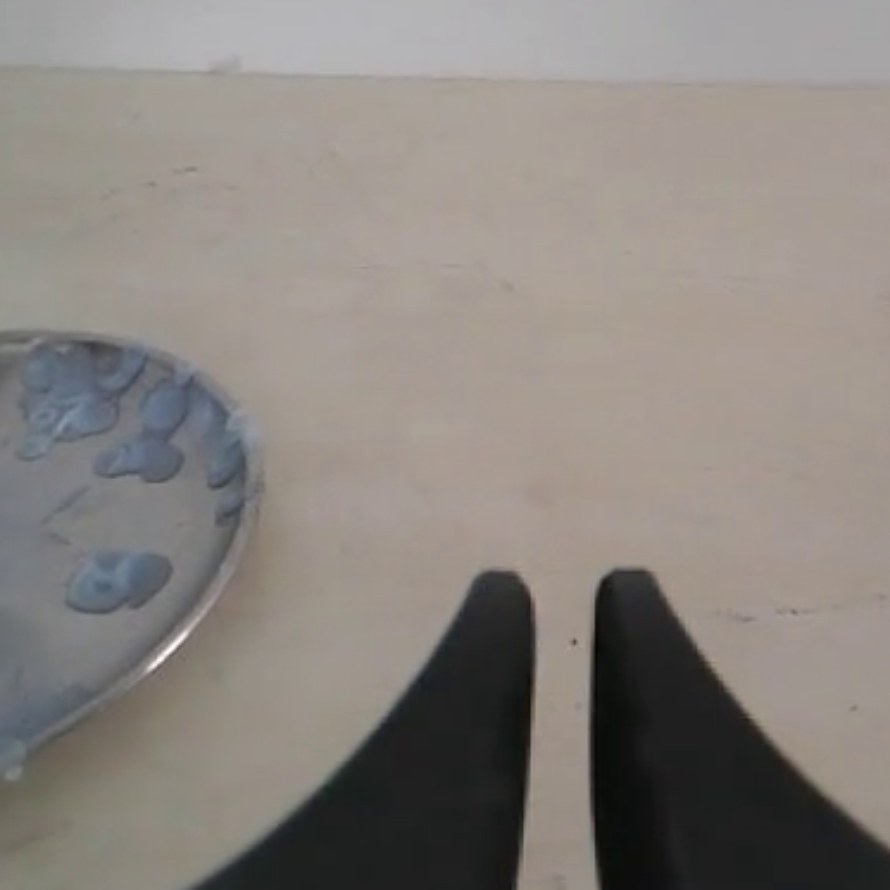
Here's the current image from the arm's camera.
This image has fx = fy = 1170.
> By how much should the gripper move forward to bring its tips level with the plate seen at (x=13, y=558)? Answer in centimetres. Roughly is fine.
About 22 centimeters
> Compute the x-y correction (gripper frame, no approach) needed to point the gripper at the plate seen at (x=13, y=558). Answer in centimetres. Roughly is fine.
Left 17 centimeters and down 12 centimeters
